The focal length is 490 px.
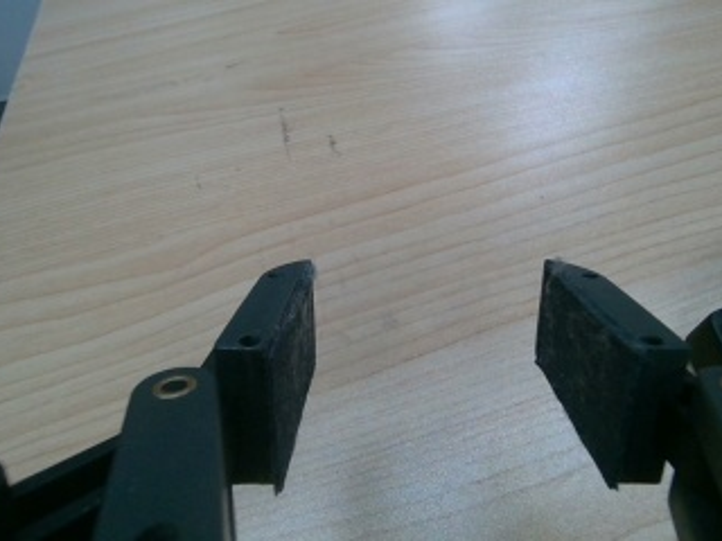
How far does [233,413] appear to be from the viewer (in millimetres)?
74

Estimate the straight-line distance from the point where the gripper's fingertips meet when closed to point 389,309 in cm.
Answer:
5.7

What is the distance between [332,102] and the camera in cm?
24.9

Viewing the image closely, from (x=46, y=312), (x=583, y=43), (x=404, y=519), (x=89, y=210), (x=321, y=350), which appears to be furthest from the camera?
(x=583, y=43)

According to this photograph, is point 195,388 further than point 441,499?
No

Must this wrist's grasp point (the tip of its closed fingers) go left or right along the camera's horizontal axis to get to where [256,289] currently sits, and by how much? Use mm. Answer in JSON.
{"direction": "left", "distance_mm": 33}

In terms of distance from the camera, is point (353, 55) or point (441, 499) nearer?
point (441, 499)

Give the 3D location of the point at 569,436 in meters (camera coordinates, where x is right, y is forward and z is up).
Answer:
(0.059, 0.136, -0.047)

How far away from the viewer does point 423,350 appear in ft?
0.520

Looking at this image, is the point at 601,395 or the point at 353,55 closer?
the point at 601,395

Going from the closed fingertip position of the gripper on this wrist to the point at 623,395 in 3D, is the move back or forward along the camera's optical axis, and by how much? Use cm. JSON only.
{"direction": "back", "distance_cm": 4.2}

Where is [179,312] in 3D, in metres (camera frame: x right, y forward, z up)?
(-0.066, 0.181, -0.015)

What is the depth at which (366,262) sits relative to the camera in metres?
0.184

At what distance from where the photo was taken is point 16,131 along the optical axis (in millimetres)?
267

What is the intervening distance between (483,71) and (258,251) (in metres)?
0.152

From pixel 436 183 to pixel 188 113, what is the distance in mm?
140

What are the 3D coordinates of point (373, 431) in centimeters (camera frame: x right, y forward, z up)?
(0.4, 14.5, -4.8)

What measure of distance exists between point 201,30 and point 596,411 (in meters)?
0.325

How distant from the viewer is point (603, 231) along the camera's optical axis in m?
0.179

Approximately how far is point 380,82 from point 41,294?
18.3 centimetres

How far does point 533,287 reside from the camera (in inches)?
6.61

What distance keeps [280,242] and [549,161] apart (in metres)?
0.117

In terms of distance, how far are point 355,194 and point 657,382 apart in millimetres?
153

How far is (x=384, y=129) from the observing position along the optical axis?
0.756 ft

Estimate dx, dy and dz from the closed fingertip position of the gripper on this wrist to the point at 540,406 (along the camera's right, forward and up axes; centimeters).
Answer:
(3.9, 2.9, -3.3)

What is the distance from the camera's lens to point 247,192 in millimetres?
215

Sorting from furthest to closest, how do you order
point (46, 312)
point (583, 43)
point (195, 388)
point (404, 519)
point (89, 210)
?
point (583, 43) > point (89, 210) > point (46, 312) > point (404, 519) > point (195, 388)
